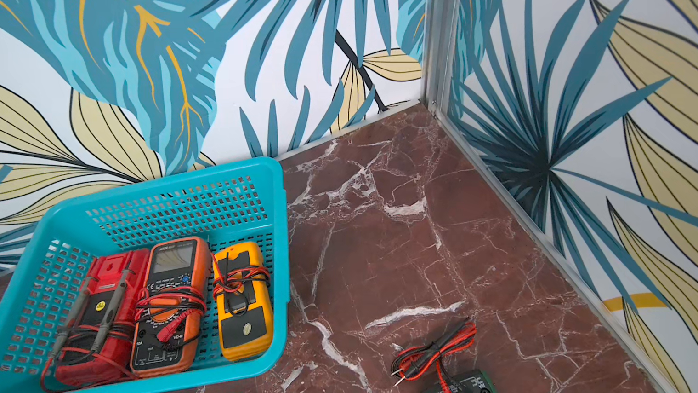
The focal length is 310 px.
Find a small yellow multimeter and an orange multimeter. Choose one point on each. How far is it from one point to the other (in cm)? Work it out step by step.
Small yellow multimeter: at (243, 302), depth ≈ 39.7 cm
Orange multimeter: at (173, 305), depth ≈ 39.5 cm
Offset across the image ≈ 8.9 cm
Depth offset = 39.7 - 39.5 = 0.2 cm
Straight-line distance = √(offset across the image² + depth offset²) = √(8.9² + 0.2²) = 8.9 cm
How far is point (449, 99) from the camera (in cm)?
60.1
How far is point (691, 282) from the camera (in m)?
0.30
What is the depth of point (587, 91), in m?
0.33
